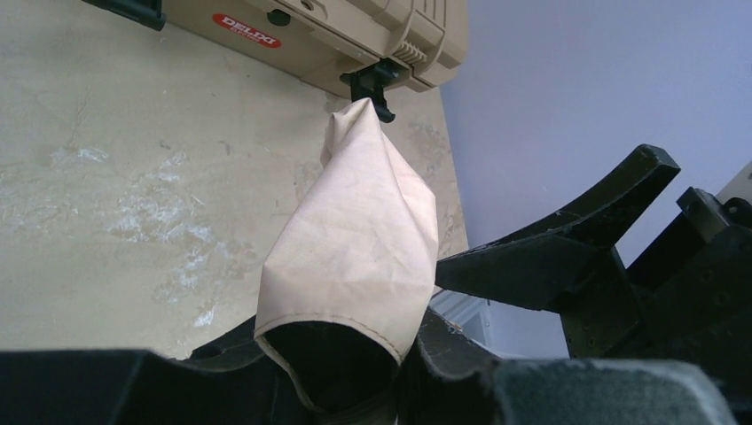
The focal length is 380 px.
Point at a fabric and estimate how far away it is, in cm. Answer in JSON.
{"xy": [359, 239], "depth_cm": 8.1}
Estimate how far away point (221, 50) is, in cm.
47.3
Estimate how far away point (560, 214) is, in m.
0.187
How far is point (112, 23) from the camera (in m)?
0.394
